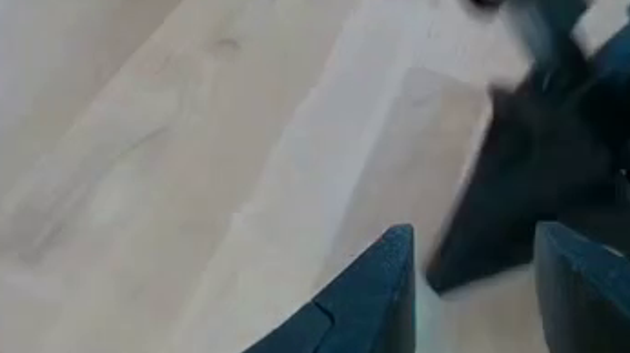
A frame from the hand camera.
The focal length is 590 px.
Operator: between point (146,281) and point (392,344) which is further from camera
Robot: point (146,281)
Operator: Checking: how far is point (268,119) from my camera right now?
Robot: 12.2 inches
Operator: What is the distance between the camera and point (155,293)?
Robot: 10.2 inches
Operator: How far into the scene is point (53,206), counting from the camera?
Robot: 11.0 inches
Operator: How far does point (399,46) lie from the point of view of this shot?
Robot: 13.5 inches
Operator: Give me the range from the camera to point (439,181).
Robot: 11.6 inches
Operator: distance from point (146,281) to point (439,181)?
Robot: 5.6 inches
